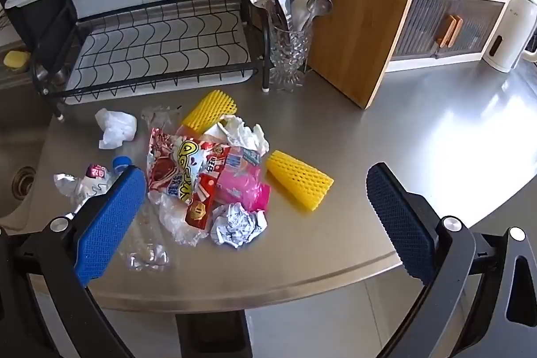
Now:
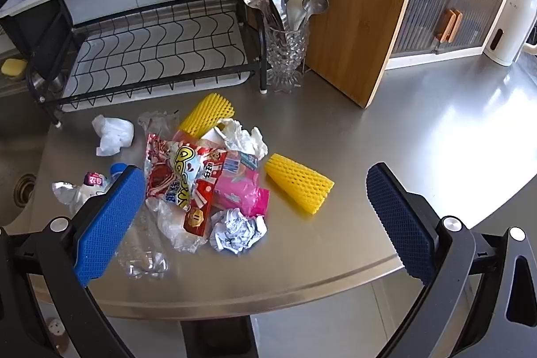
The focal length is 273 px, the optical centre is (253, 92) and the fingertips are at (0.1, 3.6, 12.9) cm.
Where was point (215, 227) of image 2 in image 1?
[217, 221]
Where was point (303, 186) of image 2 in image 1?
[303, 182]
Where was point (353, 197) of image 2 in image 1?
[352, 195]
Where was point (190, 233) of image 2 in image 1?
[191, 226]
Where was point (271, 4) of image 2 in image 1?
[277, 4]
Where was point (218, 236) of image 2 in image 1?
[219, 230]
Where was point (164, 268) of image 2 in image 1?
[164, 261]
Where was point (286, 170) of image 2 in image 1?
[287, 166]
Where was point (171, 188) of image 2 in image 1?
[174, 182]
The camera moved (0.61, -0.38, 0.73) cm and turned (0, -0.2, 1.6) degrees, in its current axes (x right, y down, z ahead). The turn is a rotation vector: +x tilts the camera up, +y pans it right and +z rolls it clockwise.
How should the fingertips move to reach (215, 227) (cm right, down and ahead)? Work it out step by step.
In image 1: (217, 221)
Lens distortion: too large to triangulate
Depth by eye ≈ 28.1 cm
Right of the camera ≈ -4.3 cm
Down from the camera ≈ 15.4 cm
Offset = (right, down, depth) - fingertips = (-4.3, 15.4, 28.1) - (0.1, 3.6, 12.9) = (-4.4, 11.8, 15.2) cm
Is that point where the fingertips would close? no
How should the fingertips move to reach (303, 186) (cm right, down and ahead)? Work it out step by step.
In image 1: (303, 182)
Lens distortion: small
With the camera's turn undone = (303, 182) rotated by (0, 0.2, -1.6) degrees = (306, 181)
Disparity in y = 181 - 186 = -5 px, too small to triangulate
Depth by eye ≈ 31.9 cm
Right of the camera ≈ 6.1 cm
Down from the camera ≈ 11.5 cm
Offset = (right, down, depth) - fingertips = (6.1, 11.5, 31.9) - (0.1, 3.6, 12.9) = (6.0, 7.9, 19.0) cm
Is that point where the fingertips would close? no
